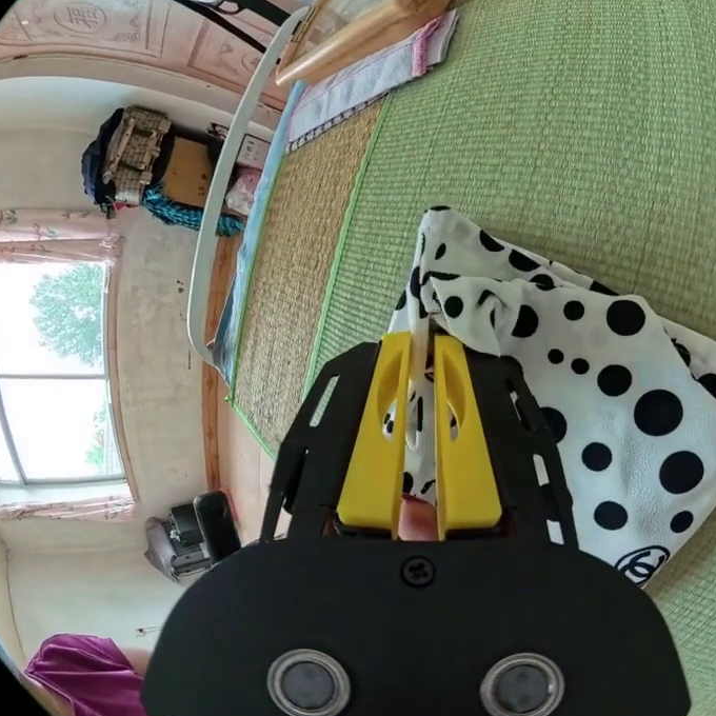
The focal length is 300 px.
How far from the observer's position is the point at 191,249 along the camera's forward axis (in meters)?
2.21

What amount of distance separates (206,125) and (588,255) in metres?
2.07

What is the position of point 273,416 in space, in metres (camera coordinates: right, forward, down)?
(-0.143, 0.487, 0.096)

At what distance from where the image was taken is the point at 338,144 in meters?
0.35

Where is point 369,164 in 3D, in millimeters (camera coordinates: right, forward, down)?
(4, 302, -223)

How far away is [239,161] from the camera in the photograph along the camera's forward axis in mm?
1460

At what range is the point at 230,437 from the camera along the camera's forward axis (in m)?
2.67

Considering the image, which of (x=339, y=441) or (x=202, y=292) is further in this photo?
(x=202, y=292)

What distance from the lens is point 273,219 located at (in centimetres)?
49.1

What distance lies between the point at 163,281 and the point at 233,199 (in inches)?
42.70

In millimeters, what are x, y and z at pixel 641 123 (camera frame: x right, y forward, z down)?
(181, 95, -161)

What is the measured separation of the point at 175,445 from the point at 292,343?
10.226 ft

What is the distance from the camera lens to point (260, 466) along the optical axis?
83.51 inches

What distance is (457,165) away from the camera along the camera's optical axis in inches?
8.54

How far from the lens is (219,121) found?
127.7 centimetres

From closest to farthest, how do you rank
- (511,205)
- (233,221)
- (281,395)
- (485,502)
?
(485,502) → (511,205) → (281,395) → (233,221)

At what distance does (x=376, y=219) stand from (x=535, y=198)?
17.0 cm

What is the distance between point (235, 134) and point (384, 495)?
2.331 ft

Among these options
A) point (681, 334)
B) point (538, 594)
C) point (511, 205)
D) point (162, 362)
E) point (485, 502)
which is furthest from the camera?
point (162, 362)

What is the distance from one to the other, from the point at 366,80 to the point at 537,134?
0.26 metres

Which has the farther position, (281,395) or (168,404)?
(168,404)

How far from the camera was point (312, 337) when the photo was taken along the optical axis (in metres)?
0.39

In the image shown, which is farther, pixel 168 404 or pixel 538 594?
pixel 168 404
